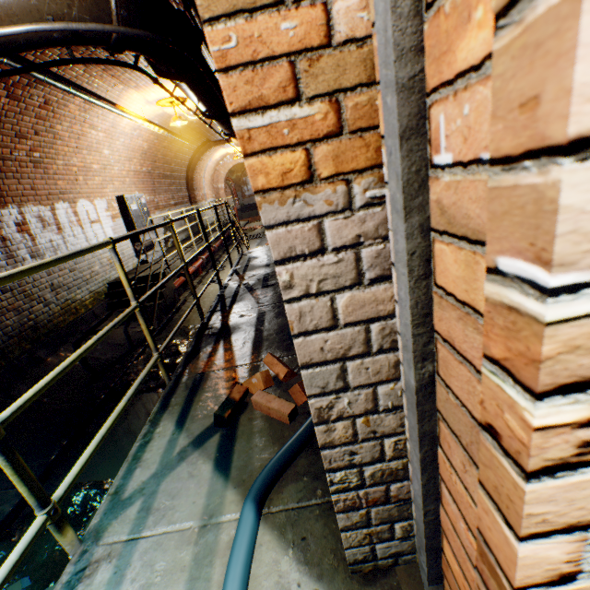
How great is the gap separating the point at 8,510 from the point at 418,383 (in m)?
3.95

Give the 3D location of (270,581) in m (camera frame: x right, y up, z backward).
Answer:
(-0.09, -1.08, -1.11)

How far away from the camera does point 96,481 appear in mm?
2898

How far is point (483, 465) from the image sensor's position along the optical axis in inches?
16.6

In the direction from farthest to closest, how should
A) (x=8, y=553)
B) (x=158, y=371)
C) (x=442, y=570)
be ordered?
(x=158, y=371)
(x=8, y=553)
(x=442, y=570)

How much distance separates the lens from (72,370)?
475 centimetres

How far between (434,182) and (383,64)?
195 millimetres

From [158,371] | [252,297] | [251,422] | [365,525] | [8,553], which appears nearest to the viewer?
[365,525]

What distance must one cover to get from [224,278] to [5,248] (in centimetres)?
508

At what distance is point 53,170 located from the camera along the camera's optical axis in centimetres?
575

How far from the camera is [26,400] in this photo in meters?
1.27

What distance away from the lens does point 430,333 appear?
572mm

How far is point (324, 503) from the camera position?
1.33 meters

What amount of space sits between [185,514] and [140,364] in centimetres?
404

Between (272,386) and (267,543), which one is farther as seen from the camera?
(272,386)

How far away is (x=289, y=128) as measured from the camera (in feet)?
1.87

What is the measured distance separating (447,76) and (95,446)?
207 cm

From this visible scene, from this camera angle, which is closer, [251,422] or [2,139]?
[251,422]

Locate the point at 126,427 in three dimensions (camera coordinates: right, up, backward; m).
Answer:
(-2.06, -1.62, -3.61)

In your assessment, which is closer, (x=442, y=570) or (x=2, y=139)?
(x=442, y=570)

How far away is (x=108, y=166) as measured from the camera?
298 inches

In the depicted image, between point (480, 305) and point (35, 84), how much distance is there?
686 centimetres

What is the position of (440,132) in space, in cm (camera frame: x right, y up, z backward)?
(20, 23, -41)
